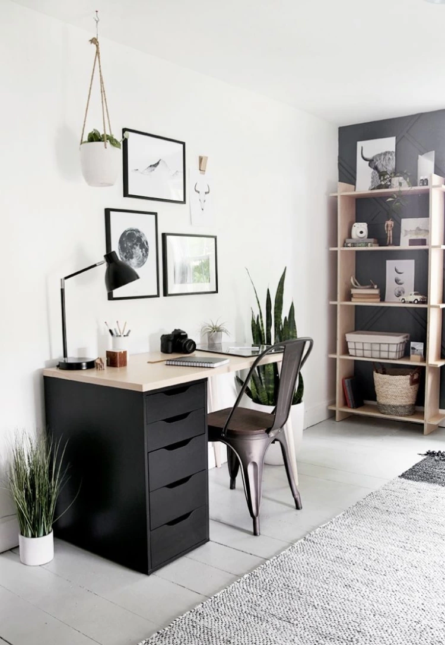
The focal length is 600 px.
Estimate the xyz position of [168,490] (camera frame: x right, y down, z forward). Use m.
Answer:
(-0.22, 0.69, 2.46)

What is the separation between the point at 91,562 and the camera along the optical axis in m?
2.50

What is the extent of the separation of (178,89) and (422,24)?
133cm

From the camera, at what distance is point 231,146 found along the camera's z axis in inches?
150

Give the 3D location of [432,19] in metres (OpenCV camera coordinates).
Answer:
(0.99, -1.43, 2.83)

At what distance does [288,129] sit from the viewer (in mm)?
4320

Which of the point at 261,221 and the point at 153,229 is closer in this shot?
the point at 153,229

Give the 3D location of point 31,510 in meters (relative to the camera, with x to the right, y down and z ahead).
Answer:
(-0.79, 0.77, 2.46)

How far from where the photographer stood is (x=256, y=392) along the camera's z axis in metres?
3.79

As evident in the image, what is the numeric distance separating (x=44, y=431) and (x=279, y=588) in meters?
1.27

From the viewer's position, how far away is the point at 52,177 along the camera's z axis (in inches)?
109

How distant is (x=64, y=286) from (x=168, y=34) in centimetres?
134

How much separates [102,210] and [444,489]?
235 cm

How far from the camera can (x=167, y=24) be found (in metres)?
2.82

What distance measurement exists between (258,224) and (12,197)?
188 cm

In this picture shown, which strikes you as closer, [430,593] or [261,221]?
[430,593]

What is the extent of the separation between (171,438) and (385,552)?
103cm

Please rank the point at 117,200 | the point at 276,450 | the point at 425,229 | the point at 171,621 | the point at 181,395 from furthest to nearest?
the point at 425,229
the point at 276,450
the point at 117,200
the point at 181,395
the point at 171,621

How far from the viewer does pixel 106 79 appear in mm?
2990

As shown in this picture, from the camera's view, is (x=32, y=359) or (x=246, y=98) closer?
(x=32, y=359)

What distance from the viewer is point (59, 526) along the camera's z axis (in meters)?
2.74

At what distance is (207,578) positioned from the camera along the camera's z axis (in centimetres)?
235

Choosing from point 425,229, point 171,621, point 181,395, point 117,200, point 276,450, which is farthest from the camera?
point 425,229
